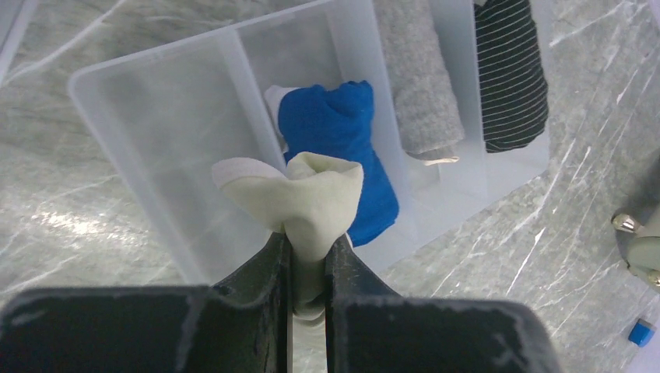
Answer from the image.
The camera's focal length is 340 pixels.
- Check if the point at 469,24 is closer to camera than the point at 623,45.
- Yes.
- Estimate depth: the point at 454,186. Answer in centimeters. Reply in plain English.
- The distance between the lens and the point at 454,186 is 28.6cm.
- what is distance between the point at 91,127 and the point at 23,193
Answer in centimeters. Reply in plain English.
- The 3D distance between the point at 91,127 and the point at 23,193 comes to 5.0cm.
- What's the depth of the point at 23,193 in this frame? Answer in centimeters. Reply in plain English.
- The point at 23,193 is at a depth of 18.0cm.
